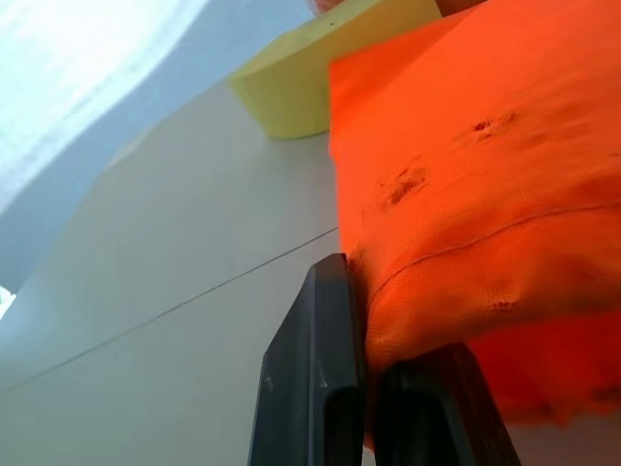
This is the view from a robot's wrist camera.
**Question:** closest to cam between the spot at (x=372, y=75) and the spot at (x=123, y=61)?
**Answer:** The spot at (x=372, y=75)

**Question:** closest to cam between the spot at (x=232, y=27) and the spot at (x=586, y=313)?
**Answer:** The spot at (x=586, y=313)

**Question:** closest to cam between the spot at (x=532, y=198) and the spot at (x=11, y=171)?
**Answer:** The spot at (x=532, y=198)

**Question:** How far away does the spot at (x=119, y=331) sit from the point where this was shot?
**Answer:** 24.1 centimeters

**Question:** What distance separates the spot at (x=119, y=331) from the spot at (x=11, y=171)?
**Answer:** 75.3 centimeters

**Question:** The spot at (x=123, y=61) and the spot at (x=232, y=27): distance?
**Answer:** 19.5 centimeters

